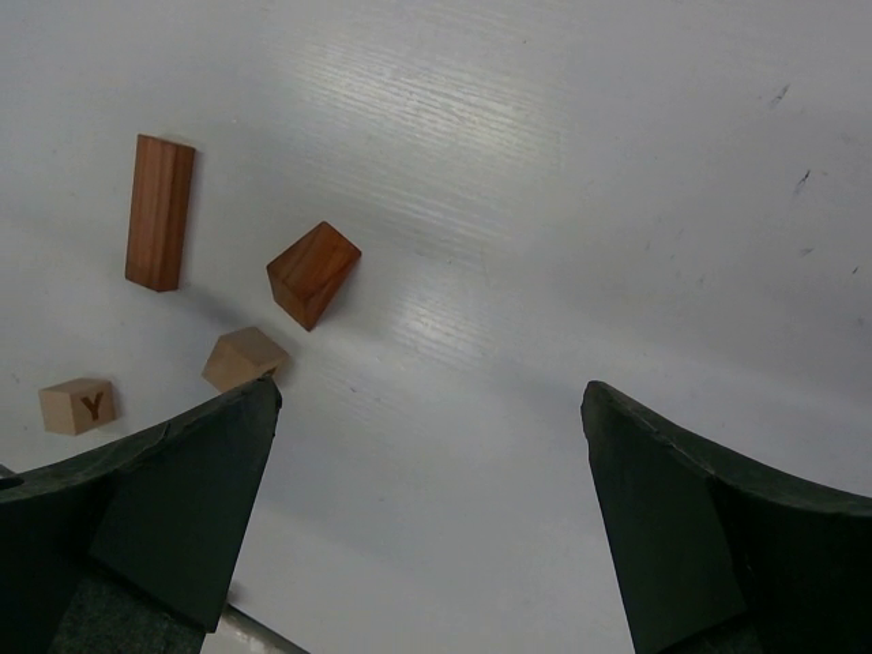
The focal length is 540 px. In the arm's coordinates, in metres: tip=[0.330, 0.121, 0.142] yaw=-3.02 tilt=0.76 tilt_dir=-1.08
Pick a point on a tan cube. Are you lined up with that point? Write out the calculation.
Tan cube: at (79, 405)
Spot straight below the gripper: (523, 318)
Offset right in the image ≈ -0.292 m
Offset up in the image ≈ -0.069 m
Image right, in the arm's axes = (cos(yaw), sin(yaw)) = (cos(-3.02), sin(-3.02)) = (-0.993, -0.121)
Image up, in the arm's axes = (-sin(yaw), cos(yaw)) = (0.121, -0.993)
Move = offset right × image right + offset up × image up = -0.292 × (-0.993, -0.121) + (-0.069) × (0.121, -0.993) = (0.282, 0.104) m
New position = tip + move = (0.330, 0.121) + (0.282, 0.104) = (0.612, 0.225) m
Length of the move = √(0.282² + 0.104²) = 0.301 m
Lined up (within 0.02 m)? 0.301 ≥ 0.02, so no
